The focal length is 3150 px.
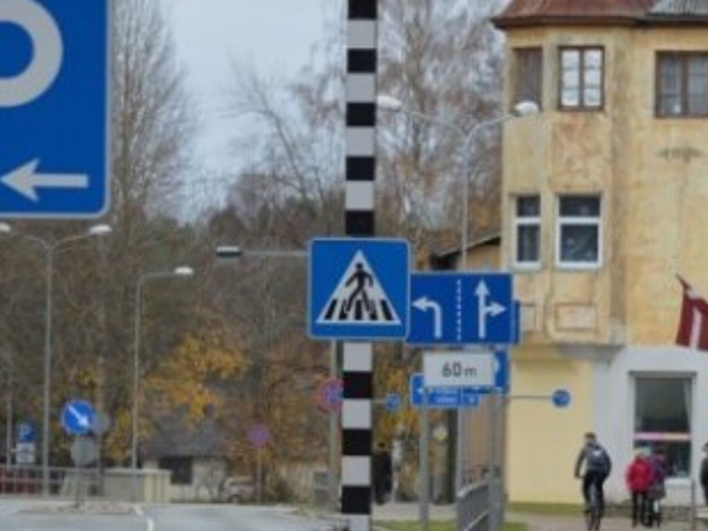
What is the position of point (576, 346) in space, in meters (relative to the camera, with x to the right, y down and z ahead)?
(5.20, 1.90, 73.64)

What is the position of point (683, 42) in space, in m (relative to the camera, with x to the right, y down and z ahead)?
(7.67, -5.19, 73.15)

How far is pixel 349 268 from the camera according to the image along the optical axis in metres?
20.7

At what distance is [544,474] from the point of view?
73.7m

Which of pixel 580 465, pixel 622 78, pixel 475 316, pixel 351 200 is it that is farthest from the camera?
pixel 622 78

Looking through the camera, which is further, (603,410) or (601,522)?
(603,410)

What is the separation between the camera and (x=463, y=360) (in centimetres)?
3282

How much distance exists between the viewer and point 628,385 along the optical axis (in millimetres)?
74267

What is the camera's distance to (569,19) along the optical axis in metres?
72.3

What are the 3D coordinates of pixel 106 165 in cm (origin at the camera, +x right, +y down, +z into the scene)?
(-56, -22, 711)

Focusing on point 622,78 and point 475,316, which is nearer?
point 475,316

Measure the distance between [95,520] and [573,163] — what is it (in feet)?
64.7

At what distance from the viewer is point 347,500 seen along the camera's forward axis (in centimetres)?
2128

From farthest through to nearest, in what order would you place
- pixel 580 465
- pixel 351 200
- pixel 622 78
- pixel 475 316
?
pixel 622 78
pixel 580 465
pixel 475 316
pixel 351 200

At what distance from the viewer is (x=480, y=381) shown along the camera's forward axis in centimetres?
3260

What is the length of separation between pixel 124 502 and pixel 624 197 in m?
14.4

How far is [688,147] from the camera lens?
7348 cm

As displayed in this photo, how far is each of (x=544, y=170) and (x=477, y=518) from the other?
117 ft

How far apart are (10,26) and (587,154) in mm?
66087

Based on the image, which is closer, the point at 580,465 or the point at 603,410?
the point at 580,465

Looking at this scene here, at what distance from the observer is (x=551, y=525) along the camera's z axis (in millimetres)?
57904

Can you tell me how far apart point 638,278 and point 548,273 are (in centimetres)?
234

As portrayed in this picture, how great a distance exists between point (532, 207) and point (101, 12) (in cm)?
6685
